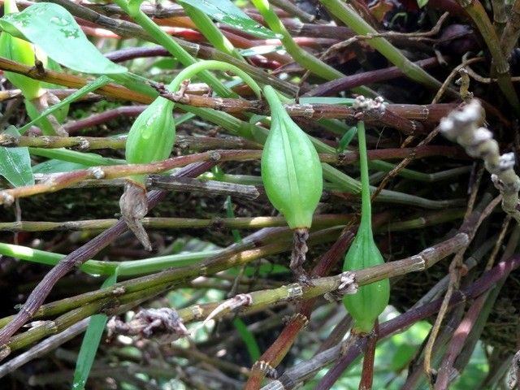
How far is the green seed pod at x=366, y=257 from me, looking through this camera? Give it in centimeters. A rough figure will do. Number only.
32
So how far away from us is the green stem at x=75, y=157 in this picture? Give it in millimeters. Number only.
336
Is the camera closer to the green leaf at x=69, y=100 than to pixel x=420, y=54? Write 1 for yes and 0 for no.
1
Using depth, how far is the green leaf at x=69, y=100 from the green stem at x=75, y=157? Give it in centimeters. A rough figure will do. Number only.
3
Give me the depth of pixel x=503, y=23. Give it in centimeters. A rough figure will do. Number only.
35
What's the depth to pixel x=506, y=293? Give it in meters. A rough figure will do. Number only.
0.43
